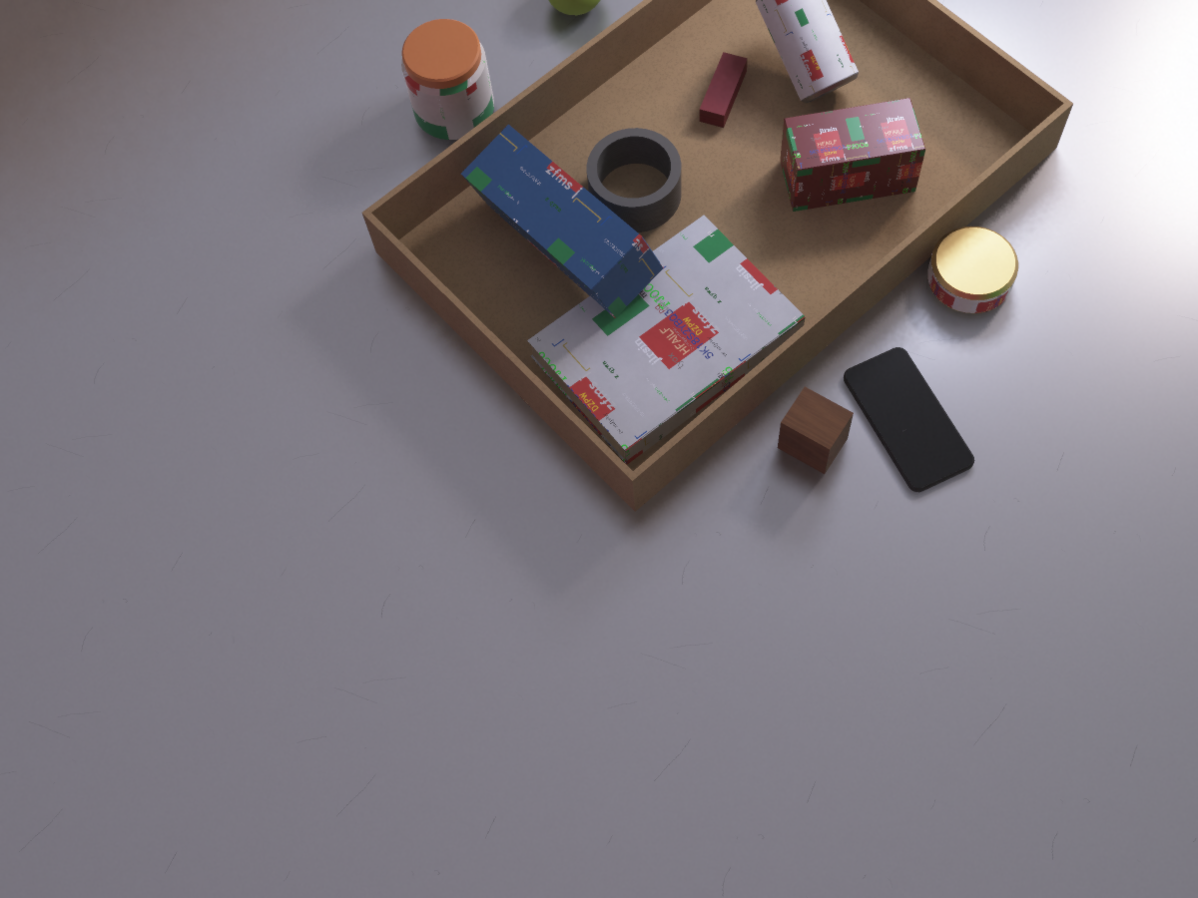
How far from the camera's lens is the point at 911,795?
51.14 inches

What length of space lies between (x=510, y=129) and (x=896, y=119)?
0.387 metres

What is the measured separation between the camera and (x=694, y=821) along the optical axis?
1300 millimetres

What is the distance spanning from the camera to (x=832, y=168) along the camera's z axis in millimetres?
1485

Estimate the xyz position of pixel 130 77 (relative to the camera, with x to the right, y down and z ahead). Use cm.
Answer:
(-52.4, -41.6, 167.1)

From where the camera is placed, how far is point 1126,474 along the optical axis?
1.411 metres

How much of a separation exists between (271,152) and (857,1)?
0.666m

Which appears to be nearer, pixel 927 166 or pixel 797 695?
pixel 797 695

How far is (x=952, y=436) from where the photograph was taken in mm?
1427

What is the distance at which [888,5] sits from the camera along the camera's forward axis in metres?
1.620

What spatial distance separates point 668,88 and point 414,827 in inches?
32.38

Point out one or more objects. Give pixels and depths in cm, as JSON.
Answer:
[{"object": "block", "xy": [723, 90], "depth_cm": 158.9}, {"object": "book", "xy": [667, 341], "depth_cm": 145.5}]

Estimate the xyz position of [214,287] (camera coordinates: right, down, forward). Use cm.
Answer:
(-40.0, -16.7, 155.1)

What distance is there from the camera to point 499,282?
60.29 inches

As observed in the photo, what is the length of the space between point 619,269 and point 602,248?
0.026 m

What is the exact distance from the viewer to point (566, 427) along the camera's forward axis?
1.415 meters

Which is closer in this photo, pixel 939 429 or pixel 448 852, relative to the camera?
pixel 448 852
